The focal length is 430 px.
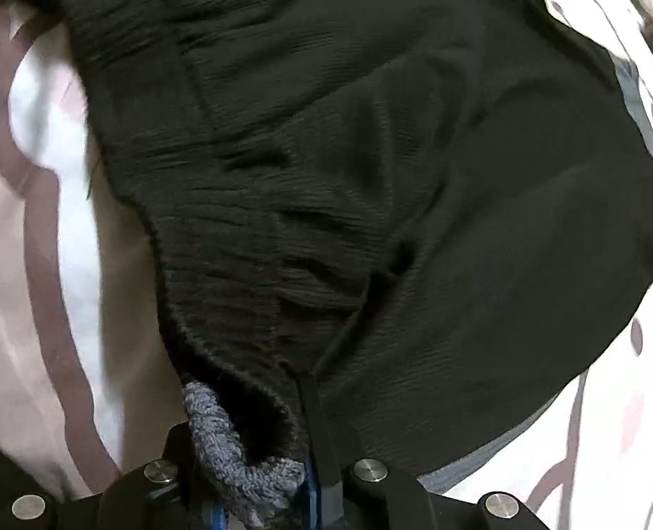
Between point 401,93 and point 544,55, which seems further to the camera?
point 544,55

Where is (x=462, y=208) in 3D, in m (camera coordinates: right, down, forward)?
(0.051, -0.021, 0.154)

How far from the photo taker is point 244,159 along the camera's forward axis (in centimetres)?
12.4

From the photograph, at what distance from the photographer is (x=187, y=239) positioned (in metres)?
0.107

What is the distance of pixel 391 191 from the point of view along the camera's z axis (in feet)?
0.448

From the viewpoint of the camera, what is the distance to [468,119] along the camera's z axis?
0.170 meters

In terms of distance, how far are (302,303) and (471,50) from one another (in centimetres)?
15.2

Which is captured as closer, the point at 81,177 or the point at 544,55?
the point at 81,177

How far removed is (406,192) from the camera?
142 millimetres

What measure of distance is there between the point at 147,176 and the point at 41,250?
3.9 centimetres

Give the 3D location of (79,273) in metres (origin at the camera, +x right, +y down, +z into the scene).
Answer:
(-0.070, 0.002, 0.108)

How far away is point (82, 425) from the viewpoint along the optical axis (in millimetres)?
102

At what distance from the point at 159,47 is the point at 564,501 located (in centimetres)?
25.3

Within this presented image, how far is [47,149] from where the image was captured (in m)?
0.111

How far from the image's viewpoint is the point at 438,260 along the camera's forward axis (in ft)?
0.466

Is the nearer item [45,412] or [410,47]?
[45,412]

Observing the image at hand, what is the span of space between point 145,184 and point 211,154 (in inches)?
0.84

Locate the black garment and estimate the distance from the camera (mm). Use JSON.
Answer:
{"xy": [372, 90], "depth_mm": 146}
